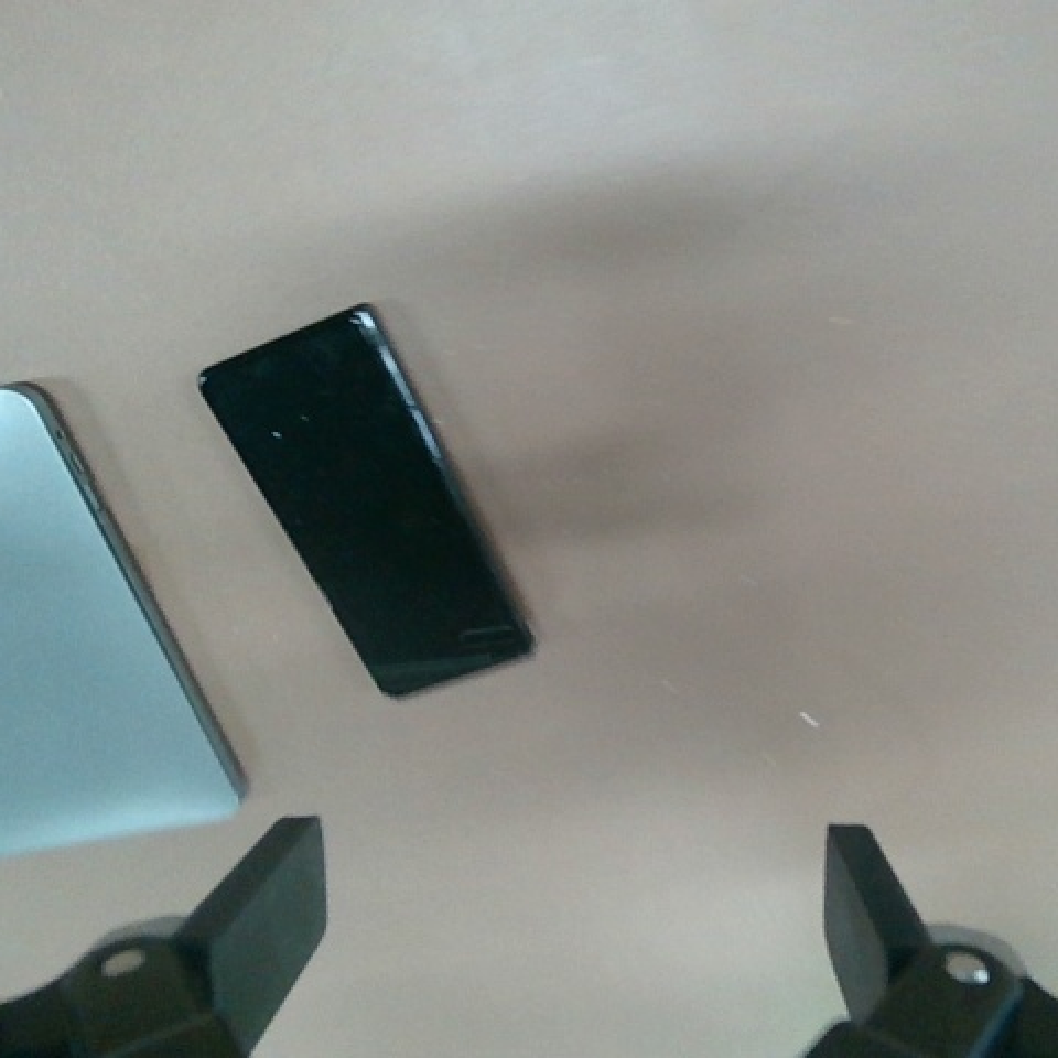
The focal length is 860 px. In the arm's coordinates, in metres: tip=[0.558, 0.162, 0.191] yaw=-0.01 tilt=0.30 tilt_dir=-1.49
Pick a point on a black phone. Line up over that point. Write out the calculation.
Black phone: at (329, 428)
Going straight down, the gripper lands at: (593, 479)
Error right in the picture ≈ -0.101 m
Error up in the picture ≈ 0.025 m
Picture right, in the arm's axes = (cos(yaw), sin(yaw)) = (cos(-0.01), sin(-0.01)) = (1.000, -0.010)
Picture up, in the arm's axes = (-sin(yaw), cos(yaw)) = (0.010, 1.000)
Move = error right × picture right + error up × picture up = -0.101 × (1.000, -0.010) + 0.025 × (0.010, 1.000) = (-0.101, 0.026) m
Target = tip + move = (0.558, 0.162) + (-0.101, 0.026) = (0.457, 0.188) m
Length of the move = √((-0.101)² + 0.026²) = 0.104 m
Lined up before moving (within 0.02 m)? 0.104 ≥ 0.02, so no
